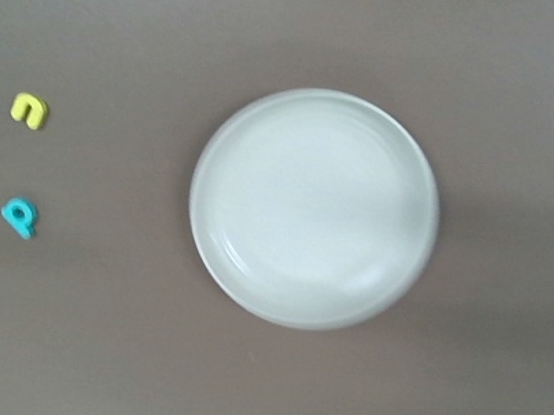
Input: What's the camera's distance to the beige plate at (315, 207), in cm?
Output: approx. 45.2 centimetres
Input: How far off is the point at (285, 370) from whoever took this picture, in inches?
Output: approx. 19.7 inches
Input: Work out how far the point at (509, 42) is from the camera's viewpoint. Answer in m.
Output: approx. 0.416 metres
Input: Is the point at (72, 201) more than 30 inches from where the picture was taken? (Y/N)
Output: N
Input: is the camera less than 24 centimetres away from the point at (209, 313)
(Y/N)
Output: N
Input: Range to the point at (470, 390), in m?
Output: approx. 0.493 metres
